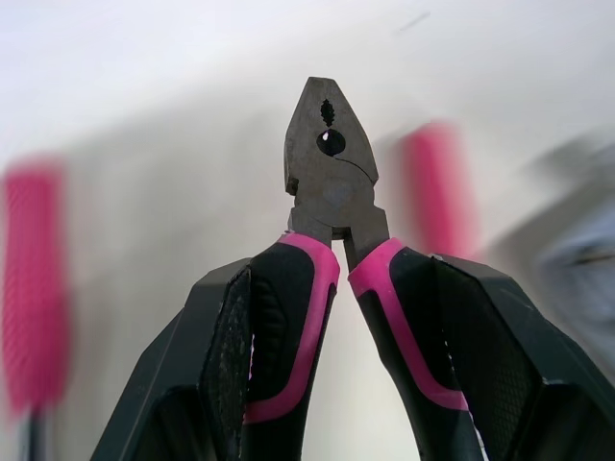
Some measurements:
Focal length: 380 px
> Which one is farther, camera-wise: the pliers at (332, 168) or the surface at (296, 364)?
the pliers at (332, 168)
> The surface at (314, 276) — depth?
about 88 millimetres
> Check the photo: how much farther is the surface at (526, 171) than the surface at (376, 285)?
about 122 millimetres
